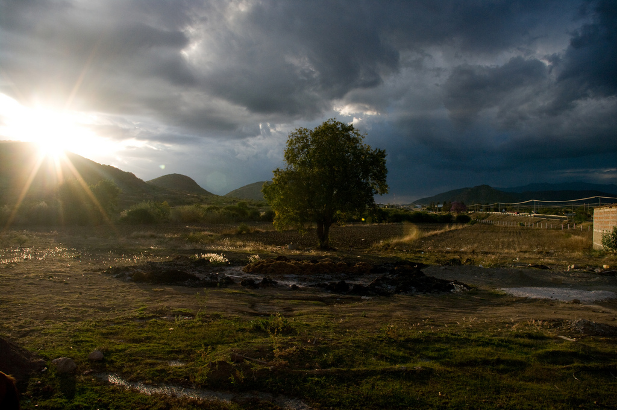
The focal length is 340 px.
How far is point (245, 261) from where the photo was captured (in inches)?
692

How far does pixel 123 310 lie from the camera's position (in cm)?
746

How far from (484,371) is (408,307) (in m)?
3.92

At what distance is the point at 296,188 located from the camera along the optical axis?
2414cm

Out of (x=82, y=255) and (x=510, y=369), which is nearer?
(x=510, y=369)

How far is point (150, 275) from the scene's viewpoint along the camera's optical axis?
37.7 ft

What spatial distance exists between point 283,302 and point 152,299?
3.40m

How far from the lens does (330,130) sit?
80.7 ft

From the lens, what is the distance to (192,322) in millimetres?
6633

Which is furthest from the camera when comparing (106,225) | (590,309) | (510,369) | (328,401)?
(106,225)

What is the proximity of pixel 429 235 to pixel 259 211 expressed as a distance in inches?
1795

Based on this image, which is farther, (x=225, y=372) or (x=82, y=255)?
(x=82, y=255)

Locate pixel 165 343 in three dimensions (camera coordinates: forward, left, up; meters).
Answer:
(5.59, 2.37, -2.30)

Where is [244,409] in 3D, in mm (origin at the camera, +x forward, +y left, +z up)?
(3889, 741, -2355)

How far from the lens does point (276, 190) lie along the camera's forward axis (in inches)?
997

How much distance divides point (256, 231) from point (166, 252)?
67.6ft

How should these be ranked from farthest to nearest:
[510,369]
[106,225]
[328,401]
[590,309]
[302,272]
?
[106,225]
[302,272]
[590,309]
[510,369]
[328,401]

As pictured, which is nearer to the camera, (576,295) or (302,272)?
(576,295)

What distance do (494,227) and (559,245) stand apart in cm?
2827

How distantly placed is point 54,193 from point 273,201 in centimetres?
3586

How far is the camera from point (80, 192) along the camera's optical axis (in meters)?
42.0

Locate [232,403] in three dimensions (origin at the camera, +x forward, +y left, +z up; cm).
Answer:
(398, 89, -235)

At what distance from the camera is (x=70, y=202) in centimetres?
3991
